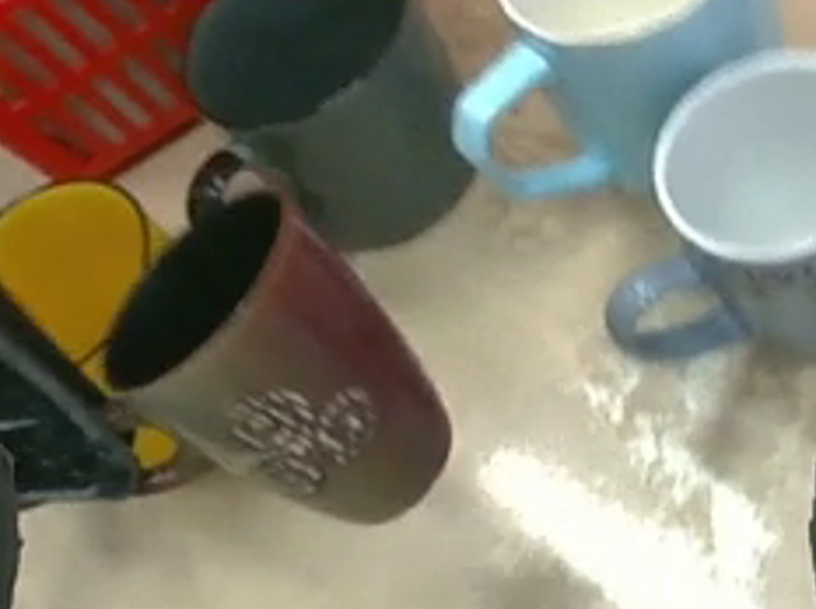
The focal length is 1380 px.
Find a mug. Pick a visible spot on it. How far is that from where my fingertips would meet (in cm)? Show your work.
Where the fingertips would meet: pixel (407, 471), depth ≈ 14.9 cm
Mug: pixel (786, 152), depth ≈ 42.0 cm
Forward = object depth − fingertip depth = 42.0 − 14.9 = 27.1 cm
Right of the fingertips ≈ 11.3 cm
Down from the fingertips ≈ -6.5 cm
Straight-line distance = √(forward² + right² + down²) = √(27.1² + 11.3² + (-6.5)²) = 30.1 cm
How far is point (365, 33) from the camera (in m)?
0.53
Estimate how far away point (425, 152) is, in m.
0.50
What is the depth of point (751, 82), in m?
0.41
